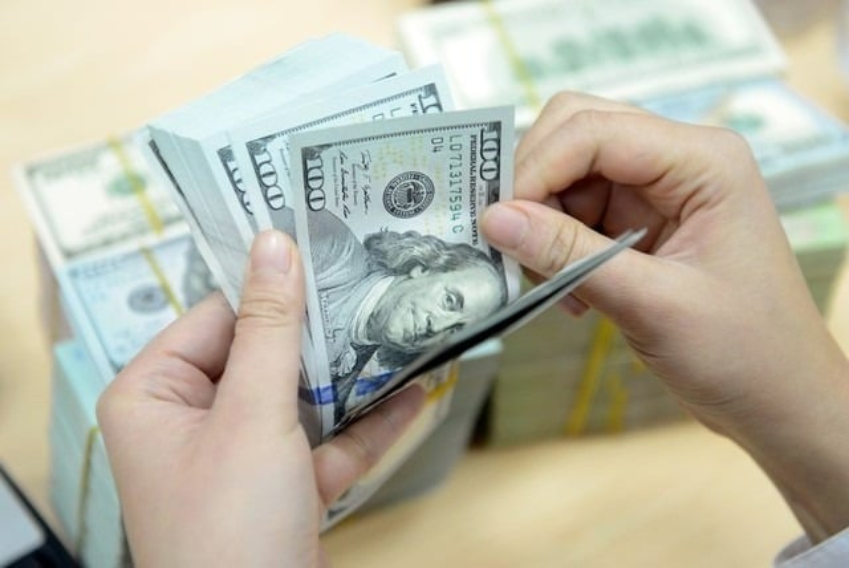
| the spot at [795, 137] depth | 62.2 cm |
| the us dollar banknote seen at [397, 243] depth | 46.5 cm |
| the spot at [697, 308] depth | 47.5 cm |
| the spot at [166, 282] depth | 55.4 cm |
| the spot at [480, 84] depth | 65.6 cm |
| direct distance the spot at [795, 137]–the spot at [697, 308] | 17.4 cm |
